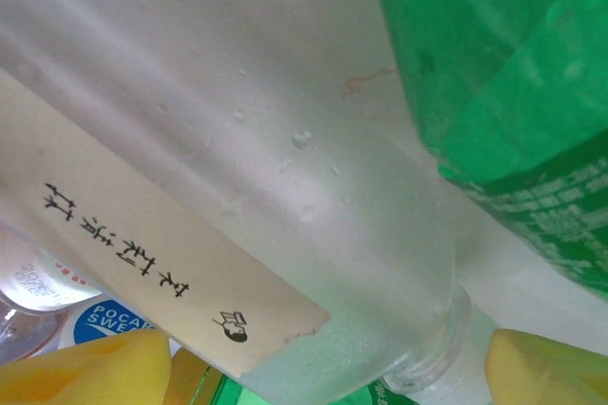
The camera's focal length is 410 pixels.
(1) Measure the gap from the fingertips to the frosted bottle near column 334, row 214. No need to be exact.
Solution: 4 centimeters.
